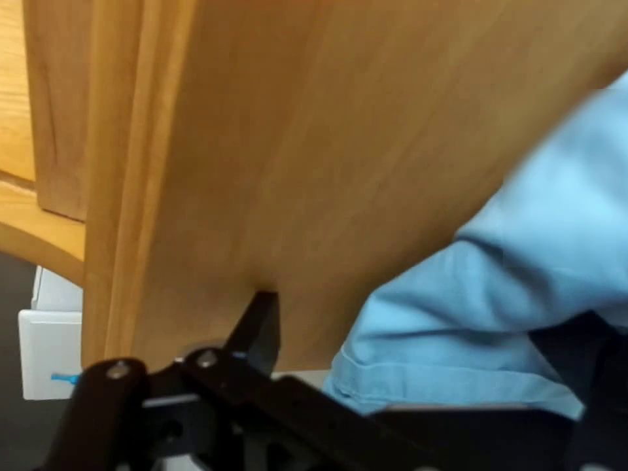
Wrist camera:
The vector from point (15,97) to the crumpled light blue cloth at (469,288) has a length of 21 centimetres.
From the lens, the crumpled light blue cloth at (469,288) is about 13 centimetres away.
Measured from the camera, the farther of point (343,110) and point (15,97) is point (15,97).
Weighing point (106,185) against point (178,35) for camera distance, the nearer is point (178,35).
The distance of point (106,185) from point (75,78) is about 4 centimetres.
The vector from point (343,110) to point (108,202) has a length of 6 centimetres.
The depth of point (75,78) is 14 centimetres.
